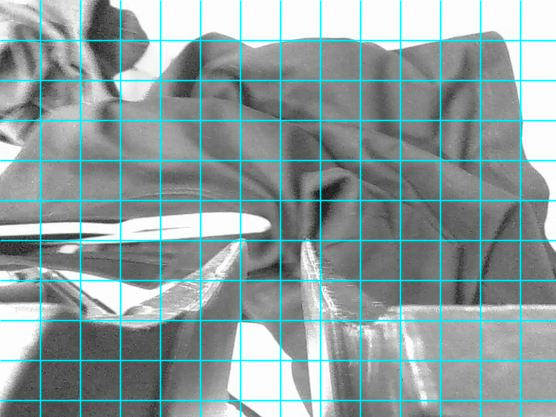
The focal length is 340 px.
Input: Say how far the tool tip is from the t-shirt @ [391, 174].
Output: about 0.115 meters
